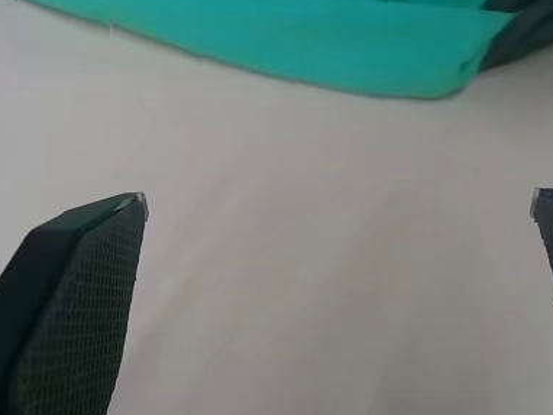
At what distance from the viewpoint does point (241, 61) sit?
0.799 ft

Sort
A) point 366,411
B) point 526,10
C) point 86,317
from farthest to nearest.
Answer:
1. point 526,10
2. point 366,411
3. point 86,317

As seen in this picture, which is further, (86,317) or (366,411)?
(366,411)

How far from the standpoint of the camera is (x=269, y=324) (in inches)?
7.06

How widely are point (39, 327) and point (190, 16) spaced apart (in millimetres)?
206

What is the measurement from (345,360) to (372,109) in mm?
108

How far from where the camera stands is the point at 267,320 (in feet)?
0.590

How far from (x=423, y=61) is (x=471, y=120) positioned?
0.031 meters

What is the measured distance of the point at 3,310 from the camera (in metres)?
0.066

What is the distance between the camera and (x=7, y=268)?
7.2 cm

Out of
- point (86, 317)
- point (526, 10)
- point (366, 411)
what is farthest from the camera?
point (526, 10)

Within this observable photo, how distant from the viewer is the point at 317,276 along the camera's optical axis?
0.614 ft

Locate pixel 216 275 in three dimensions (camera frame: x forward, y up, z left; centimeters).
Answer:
(19.0, -2.2, 1.9)

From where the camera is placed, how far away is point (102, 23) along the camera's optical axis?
0.902 ft

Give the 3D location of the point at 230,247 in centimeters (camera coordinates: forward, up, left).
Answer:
(19.7, -1.3, 1.5)

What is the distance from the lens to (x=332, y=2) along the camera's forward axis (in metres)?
0.233

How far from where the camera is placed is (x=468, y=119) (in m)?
0.225

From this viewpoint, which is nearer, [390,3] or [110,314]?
[110,314]

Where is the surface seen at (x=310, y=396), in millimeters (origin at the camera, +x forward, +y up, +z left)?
(165, -53, -10)

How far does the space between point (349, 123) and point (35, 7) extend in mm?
175

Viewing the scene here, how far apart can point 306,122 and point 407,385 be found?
0.112 metres

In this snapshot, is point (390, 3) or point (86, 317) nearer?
point (86, 317)

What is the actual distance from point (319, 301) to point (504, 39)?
0.436 ft
